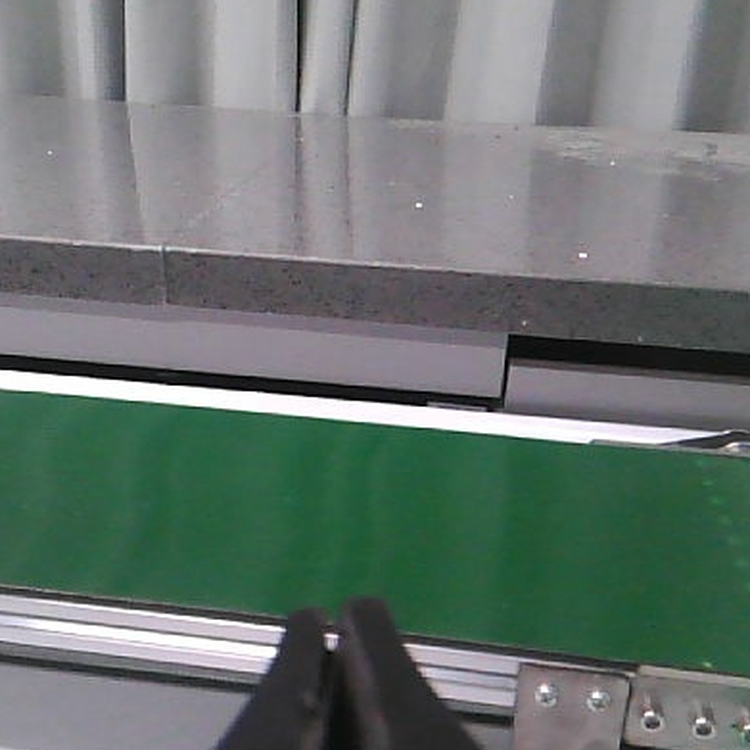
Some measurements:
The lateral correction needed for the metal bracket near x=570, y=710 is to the right.
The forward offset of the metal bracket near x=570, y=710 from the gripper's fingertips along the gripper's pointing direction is 15 cm.
